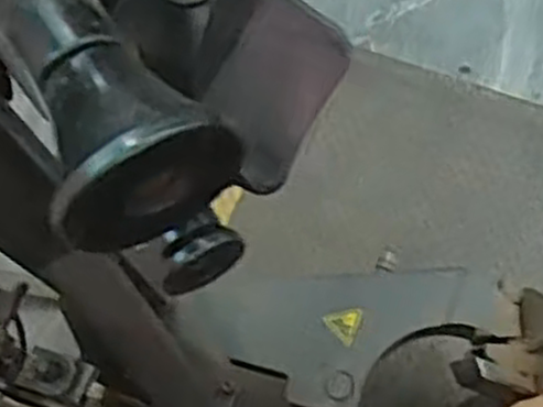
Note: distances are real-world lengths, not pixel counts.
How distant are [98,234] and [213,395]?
80.6cm

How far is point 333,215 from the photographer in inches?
60.68

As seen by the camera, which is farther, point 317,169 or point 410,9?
point 410,9

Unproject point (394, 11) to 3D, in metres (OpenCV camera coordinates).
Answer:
(0.259, -0.402, 1.827)

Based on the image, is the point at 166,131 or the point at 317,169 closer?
the point at 166,131

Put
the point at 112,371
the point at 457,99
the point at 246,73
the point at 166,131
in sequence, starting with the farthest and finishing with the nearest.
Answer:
the point at 457,99, the point at 112,371, the point at 246,73, the point at 166,131

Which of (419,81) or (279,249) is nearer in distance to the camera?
(279,249)

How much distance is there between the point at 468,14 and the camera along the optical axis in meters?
1.865

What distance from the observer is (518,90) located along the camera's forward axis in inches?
72.40

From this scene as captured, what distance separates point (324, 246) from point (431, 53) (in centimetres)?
58.6

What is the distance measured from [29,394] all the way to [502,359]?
0.621 metres

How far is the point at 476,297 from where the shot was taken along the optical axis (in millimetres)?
1164

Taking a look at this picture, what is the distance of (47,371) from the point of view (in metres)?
0.835

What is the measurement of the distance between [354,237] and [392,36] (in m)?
0.516

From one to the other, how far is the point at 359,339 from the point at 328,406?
9.9 cm

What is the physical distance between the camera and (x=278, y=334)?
1178mm

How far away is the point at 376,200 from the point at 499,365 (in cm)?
47.9

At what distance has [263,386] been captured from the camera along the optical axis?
1.161m

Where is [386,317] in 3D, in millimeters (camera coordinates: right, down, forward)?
(156, 155, 1171)

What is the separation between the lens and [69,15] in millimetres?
358

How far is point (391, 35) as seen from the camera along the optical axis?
1832 millimetres

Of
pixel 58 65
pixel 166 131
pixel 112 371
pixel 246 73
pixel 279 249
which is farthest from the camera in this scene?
pixel 279 249

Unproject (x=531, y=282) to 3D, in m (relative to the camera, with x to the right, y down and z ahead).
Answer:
(0.472, 0.143, 1.547)
